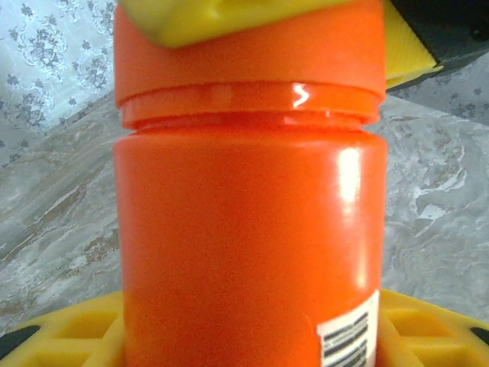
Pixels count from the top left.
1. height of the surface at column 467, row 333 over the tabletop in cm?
approx. 22.8 centimetres
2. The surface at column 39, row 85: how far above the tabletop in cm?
approx. 6.0 centimetres
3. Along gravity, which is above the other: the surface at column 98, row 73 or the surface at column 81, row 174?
the surface at column 98, row 73
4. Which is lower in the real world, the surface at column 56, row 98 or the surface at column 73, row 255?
the surface at column 73, row 255
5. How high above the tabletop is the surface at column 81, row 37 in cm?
approx. 9.3 centimetres
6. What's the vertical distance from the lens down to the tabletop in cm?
approx. 29.1 centimetres
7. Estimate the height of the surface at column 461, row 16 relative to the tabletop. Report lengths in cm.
approx. 26.0 centimetres
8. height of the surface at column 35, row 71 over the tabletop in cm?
approx. 7.8 centimetres
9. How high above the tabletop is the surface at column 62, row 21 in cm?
approx. 12.0 centimetres
